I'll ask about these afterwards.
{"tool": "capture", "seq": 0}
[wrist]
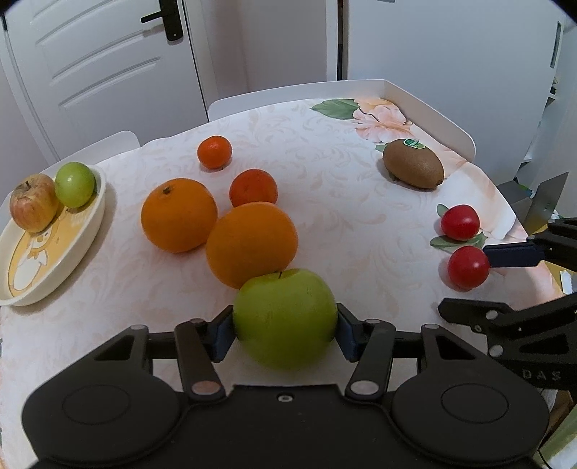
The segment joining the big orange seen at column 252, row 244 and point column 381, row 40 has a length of 0.384 metres.
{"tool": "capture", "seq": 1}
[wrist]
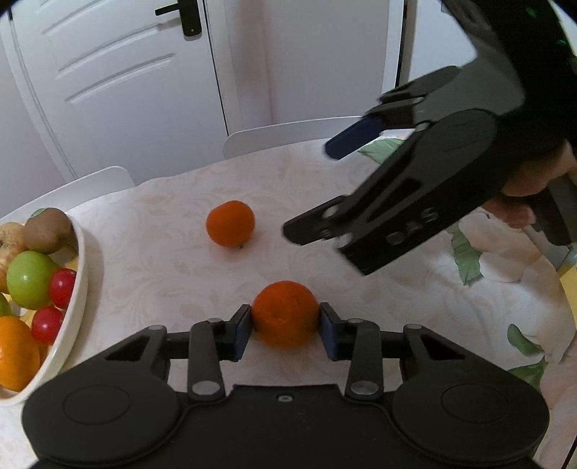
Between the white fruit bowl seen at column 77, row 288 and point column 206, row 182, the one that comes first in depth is the white fruit bowl seen at column 77, row 288.
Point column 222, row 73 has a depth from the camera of 0.816 metres.
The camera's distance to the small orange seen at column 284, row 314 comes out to 0.125 metres.
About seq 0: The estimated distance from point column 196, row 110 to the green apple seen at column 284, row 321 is 1.163 metres.
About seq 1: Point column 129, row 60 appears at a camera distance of 0.657 metres.
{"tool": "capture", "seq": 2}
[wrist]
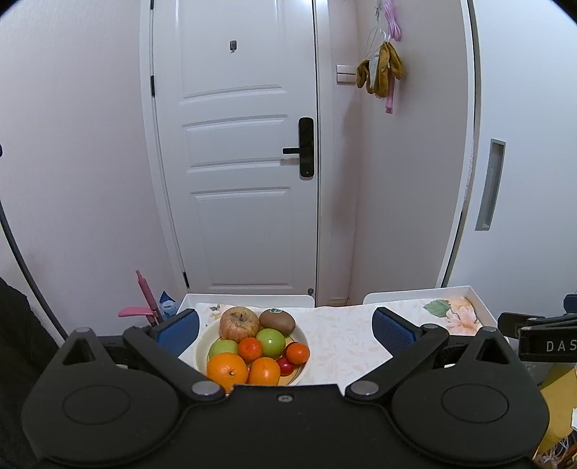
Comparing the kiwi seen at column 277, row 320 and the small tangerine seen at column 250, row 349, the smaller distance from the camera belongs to the small tangerine.
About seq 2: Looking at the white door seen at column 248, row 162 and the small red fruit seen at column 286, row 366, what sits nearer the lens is the small red fruit.
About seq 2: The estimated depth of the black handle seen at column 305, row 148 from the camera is 1.140 metres.
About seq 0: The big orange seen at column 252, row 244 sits 0.145 metres from the camera.
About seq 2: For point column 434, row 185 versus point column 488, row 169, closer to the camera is point column 488, row 169.
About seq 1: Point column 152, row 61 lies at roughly 0.696 metres from the camera.
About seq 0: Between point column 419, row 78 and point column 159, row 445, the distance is 0.545 metres.
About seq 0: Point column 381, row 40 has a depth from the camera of 0.297 metres.
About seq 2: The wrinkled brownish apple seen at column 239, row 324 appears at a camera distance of 0.433 metres.
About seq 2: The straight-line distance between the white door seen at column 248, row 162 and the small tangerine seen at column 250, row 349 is 0.980 metres.
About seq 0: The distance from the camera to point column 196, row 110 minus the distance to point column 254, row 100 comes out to 0.688 metres.
